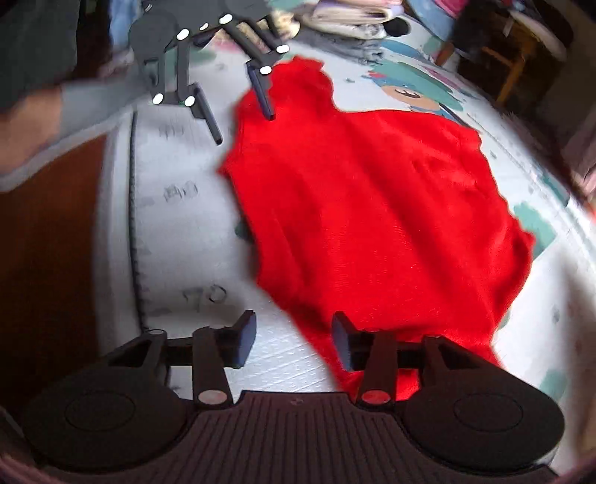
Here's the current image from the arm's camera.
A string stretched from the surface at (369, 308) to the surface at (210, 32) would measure 9.3 inches.
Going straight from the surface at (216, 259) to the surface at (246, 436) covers 5.6 inches.
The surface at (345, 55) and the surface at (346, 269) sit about 25.8 inches from each other.
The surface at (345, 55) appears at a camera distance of 22.5 inches.
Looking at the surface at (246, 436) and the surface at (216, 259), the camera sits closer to the surface at (246, 436).
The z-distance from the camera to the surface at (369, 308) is 6.6 inches.
